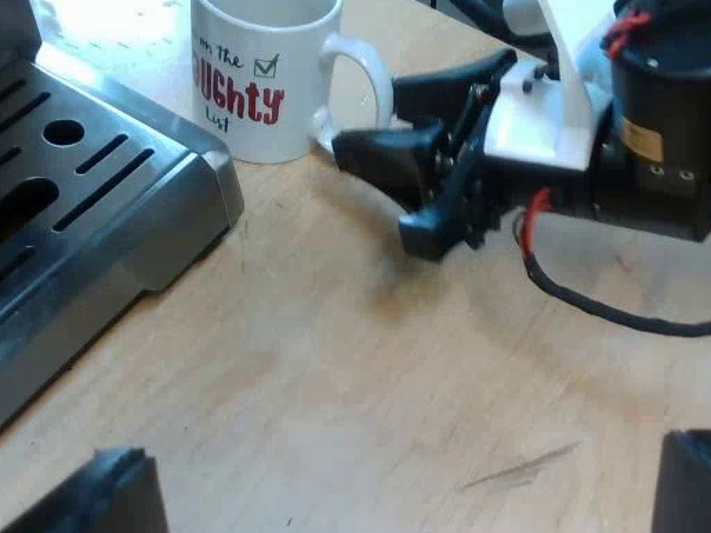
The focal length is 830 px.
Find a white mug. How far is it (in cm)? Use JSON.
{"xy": [265, 60], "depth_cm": 43.0}
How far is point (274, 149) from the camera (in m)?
0.489
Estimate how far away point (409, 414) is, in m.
0.412
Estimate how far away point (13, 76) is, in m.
0.423
